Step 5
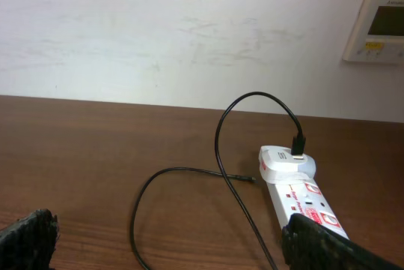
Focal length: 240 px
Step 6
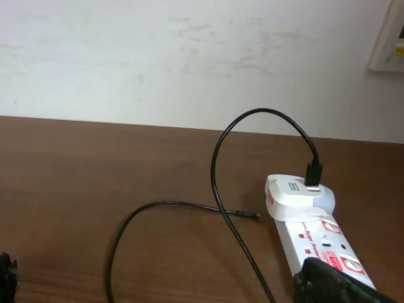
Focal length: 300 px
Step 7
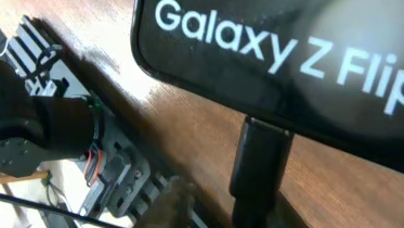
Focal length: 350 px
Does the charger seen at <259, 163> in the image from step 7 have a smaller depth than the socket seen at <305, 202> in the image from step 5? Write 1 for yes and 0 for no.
1
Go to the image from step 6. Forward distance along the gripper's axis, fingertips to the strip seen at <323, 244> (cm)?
17.4 centimeters
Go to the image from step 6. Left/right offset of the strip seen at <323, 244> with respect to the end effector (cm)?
Right: 17.0 centimeters
